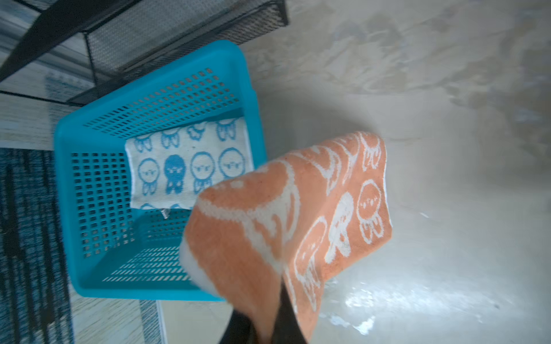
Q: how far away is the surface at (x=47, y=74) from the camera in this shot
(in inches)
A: I'd say 13.5 inches.
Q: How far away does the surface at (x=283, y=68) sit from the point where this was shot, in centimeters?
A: About 29.8 centimeters from the camera.
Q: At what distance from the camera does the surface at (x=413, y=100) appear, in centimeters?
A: It's roughly 24.2 centimeters from the lens.
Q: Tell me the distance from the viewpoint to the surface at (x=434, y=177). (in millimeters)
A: Roughly 235 millimeters from the viewpoint.
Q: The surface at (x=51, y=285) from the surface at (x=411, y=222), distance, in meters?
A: ~0.529 meters
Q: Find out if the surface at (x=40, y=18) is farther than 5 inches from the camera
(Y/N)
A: Y
